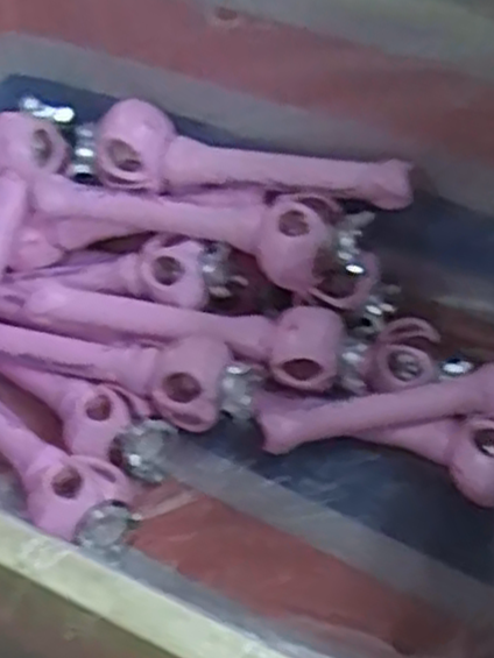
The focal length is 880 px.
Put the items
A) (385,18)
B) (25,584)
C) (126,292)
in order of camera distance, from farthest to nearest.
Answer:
(126,292) → (385,18) → (25,584)

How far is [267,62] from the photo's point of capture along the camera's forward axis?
87.6 cm

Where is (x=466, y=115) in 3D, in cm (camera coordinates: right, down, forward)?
(19.3, -18.6, 79.2)

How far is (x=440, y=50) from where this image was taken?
77.5cm

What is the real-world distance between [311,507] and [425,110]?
1.321 ft

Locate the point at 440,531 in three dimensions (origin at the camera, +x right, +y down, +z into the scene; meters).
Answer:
(0.197, 0.205, 0.875)

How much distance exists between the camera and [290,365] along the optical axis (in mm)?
900

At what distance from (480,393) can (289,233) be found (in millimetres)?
253

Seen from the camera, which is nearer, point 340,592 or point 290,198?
point 340,592

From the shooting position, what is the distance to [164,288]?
957mm

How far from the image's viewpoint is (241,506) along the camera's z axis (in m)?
0.898

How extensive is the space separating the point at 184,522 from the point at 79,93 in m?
0.485

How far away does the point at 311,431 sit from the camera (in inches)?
35.50

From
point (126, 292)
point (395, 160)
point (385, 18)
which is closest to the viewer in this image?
point (385, 18)

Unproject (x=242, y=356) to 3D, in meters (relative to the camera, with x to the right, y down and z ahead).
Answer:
(-0.004, 0.029, 0.906)

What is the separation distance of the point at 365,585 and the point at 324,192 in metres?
0.392

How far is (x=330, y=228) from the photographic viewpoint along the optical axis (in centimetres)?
90.4

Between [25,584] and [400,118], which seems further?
[400,118]

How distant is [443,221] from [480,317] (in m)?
0.125

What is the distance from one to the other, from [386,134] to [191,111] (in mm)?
218

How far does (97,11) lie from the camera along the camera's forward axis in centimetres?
92.1

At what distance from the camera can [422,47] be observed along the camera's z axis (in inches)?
30.77
